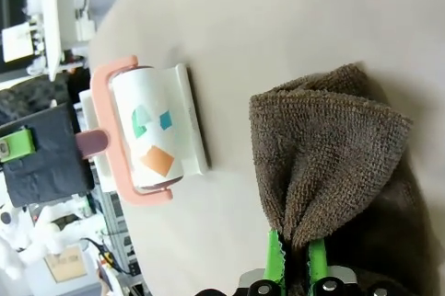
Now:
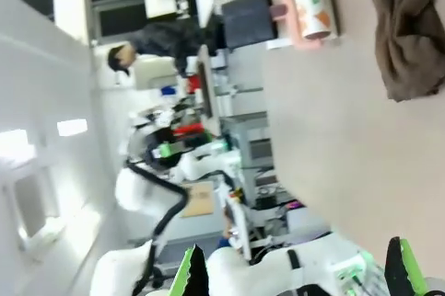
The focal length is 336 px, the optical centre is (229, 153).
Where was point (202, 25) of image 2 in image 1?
[51, 78]
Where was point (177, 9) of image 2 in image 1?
[34, 51]
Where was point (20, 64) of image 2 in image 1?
out of view
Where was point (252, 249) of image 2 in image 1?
out of view
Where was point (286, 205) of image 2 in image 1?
hidden
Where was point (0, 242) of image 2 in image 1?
out of view
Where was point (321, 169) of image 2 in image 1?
out of view
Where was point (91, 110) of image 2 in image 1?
out of view
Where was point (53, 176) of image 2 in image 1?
out of view
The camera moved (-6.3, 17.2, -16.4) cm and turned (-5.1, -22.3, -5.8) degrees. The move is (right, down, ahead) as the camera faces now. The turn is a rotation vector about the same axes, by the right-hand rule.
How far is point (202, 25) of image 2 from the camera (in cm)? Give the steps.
In image 1: (51, 78)
Lens distortion: too large to triangulate
Depth ≈ 189.7 cm
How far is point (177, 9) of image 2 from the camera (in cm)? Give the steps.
In image 1: (34, 51)
Lens distortion: too large to triangulate
Depth ≈ 452.8 cm
